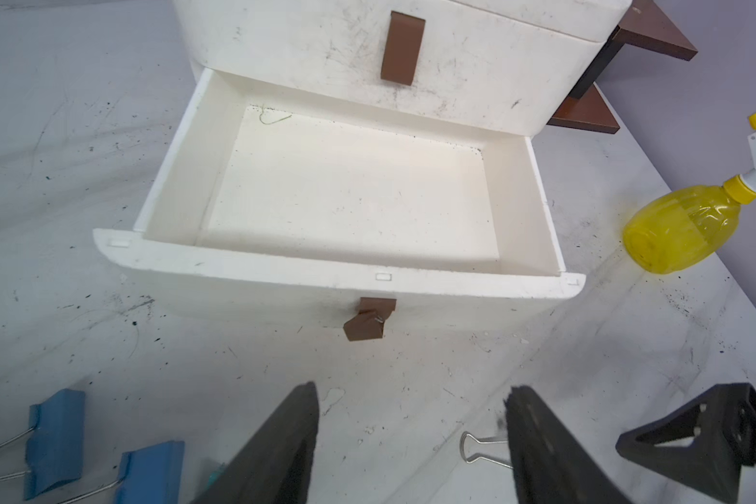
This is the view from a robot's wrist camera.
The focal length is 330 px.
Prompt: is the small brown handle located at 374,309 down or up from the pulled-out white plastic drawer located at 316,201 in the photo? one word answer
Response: down

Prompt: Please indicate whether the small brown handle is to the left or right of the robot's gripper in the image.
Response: left

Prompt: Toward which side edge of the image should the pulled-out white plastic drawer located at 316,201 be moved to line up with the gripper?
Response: right

